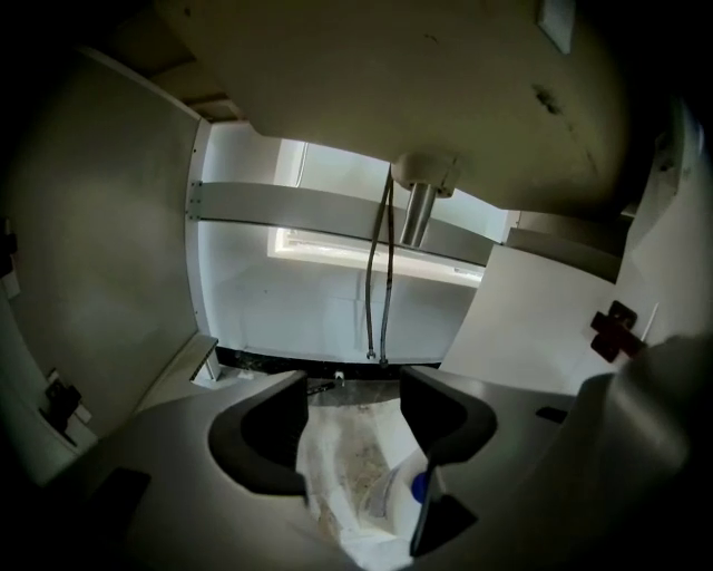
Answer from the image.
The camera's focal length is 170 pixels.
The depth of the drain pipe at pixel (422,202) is 19.7 centimeters.
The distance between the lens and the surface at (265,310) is 43.7 centimeters.
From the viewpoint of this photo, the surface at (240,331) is 45.2 centimeters away.
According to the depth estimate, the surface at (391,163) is 22.0 centimeters from the camera.
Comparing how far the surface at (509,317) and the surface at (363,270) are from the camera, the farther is the surface at (363,270).
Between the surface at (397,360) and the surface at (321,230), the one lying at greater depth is the surface at (397,360).
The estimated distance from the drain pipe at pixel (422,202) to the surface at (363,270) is 25.3 centimeters.
